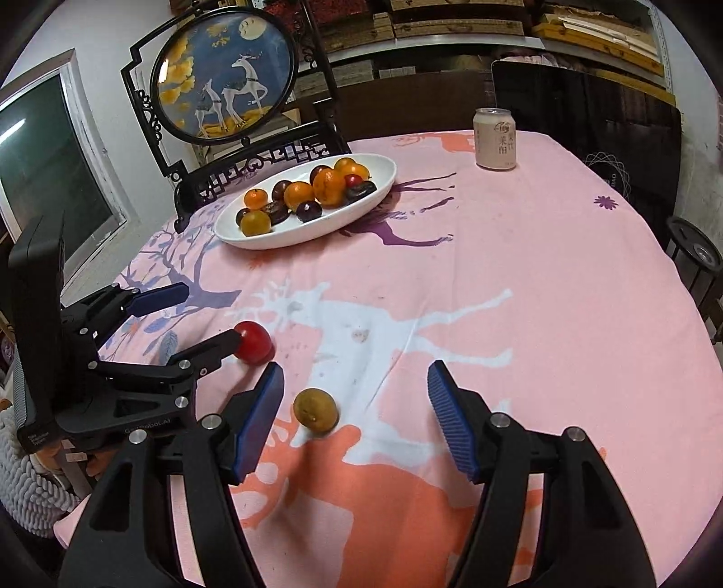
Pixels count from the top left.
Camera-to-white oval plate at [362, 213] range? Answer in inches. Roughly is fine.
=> 11 inches
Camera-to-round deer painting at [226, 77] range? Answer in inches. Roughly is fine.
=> 14 inches
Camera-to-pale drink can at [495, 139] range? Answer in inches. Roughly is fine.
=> 12 inches
